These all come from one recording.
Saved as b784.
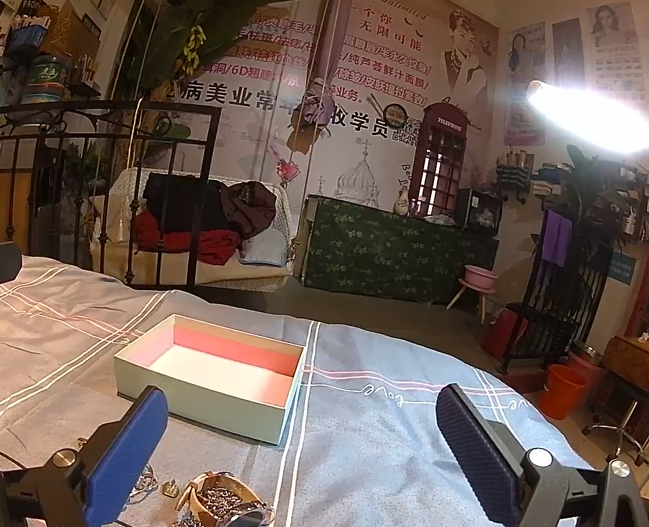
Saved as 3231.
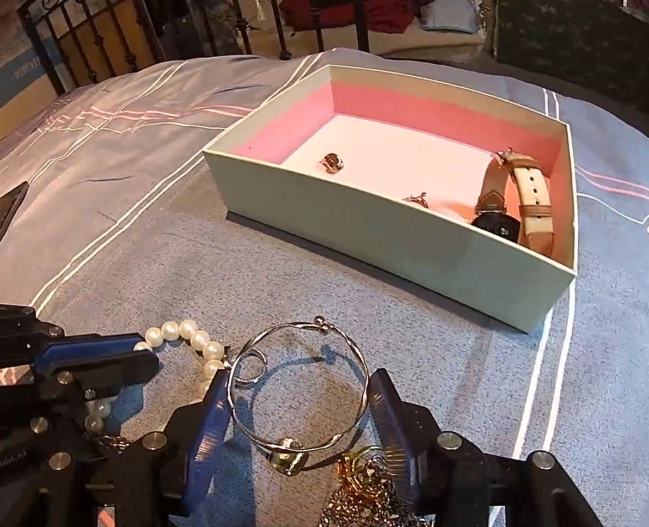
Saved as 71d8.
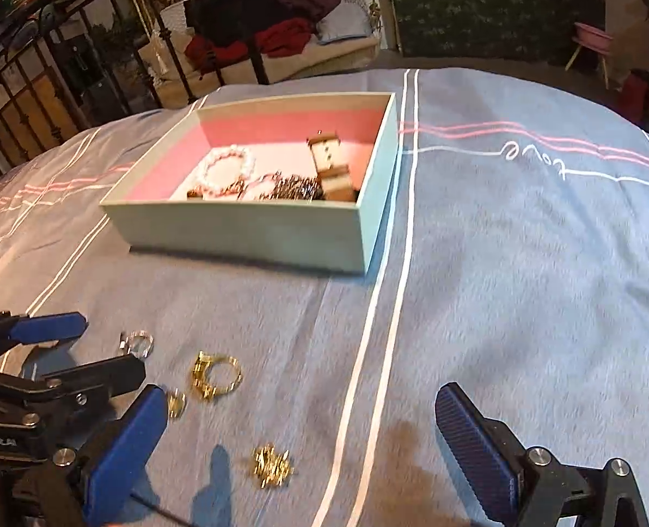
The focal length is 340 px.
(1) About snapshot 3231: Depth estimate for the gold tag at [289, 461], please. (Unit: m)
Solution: 0.11
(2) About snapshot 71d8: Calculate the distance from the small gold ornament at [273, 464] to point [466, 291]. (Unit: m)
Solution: 0.13
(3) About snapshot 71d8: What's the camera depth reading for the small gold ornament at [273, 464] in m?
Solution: 0.12
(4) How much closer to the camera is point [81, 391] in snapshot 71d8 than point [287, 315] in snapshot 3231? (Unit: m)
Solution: 0.06
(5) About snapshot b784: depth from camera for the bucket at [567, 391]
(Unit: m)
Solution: 1.50
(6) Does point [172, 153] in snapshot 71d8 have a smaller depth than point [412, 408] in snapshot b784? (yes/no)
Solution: Yes.
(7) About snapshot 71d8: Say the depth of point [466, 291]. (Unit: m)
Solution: 0.17
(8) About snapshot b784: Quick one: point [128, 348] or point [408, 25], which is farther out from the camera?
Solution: point [408, 25]
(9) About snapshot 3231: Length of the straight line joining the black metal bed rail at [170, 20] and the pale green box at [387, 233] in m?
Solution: 1.67
